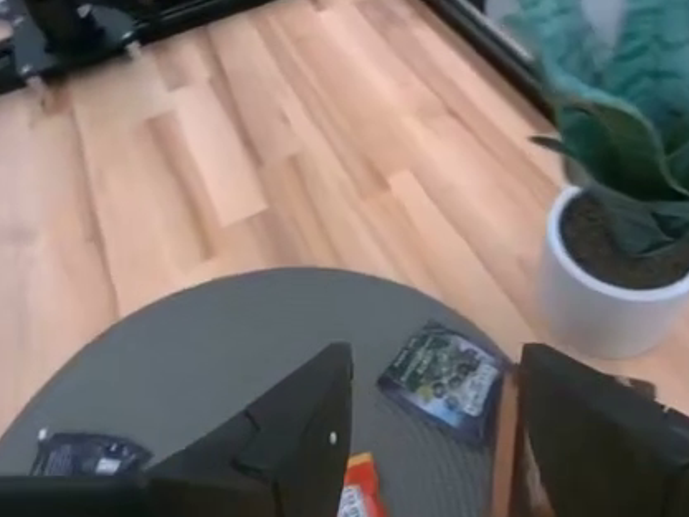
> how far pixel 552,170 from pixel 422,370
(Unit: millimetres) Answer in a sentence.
The 3D distance between pixel 552,170 and pixel 422,370 comes to 208 millimetres.
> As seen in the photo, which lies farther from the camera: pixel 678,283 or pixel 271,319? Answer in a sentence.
Seen from the camera, of pixel 678,283 and pixel 271,319 the further one is pixel 271,319.
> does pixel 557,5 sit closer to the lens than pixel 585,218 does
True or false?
True
